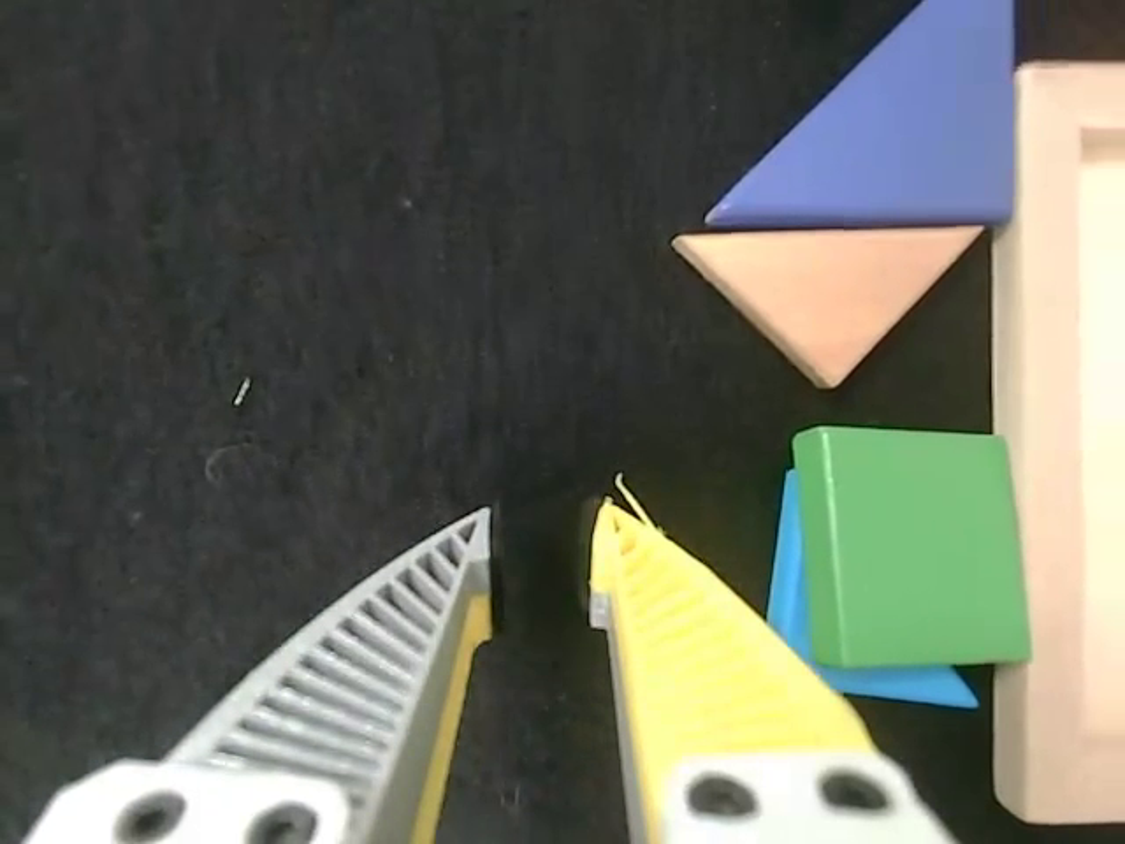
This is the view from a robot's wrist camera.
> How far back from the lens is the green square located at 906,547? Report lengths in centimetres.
The green square located at 906,547 sits about 12 cm away.
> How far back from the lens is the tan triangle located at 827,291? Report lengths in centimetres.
The tan triangle located at 827,291 sits about 12 cm away.
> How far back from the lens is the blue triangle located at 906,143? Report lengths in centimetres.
The blue triangle located at 906,143 sits about 13 cm away.
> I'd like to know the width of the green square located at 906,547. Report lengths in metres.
Close to 0.03 m.
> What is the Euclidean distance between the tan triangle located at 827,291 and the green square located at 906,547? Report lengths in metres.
~0.04 m
